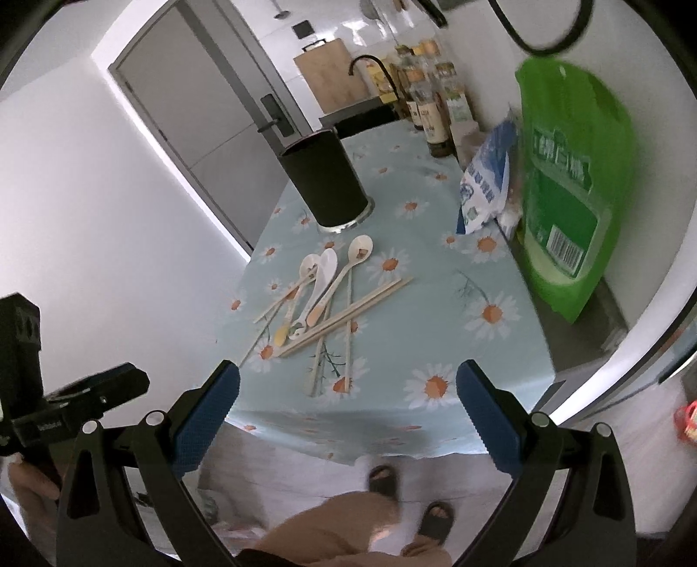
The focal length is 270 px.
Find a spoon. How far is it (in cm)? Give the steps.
Pixel: (361, 247)
Edge pixels: (309, 326), (368, 236)
Span in the image = √((368 − 309)² + (326 − 236)²) = 108 px
Real span ≈ 15.8 cm
Distance = focal length × real span / span in the image = 270 × 15.8 / 108 = 39.5 cm
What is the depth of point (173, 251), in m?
1.43
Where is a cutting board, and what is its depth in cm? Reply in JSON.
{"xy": [323, 66], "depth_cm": 95.6}
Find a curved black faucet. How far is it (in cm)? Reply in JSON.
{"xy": [352, 66], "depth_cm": 82.9}
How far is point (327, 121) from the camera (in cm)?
118.9
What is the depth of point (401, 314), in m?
0.30
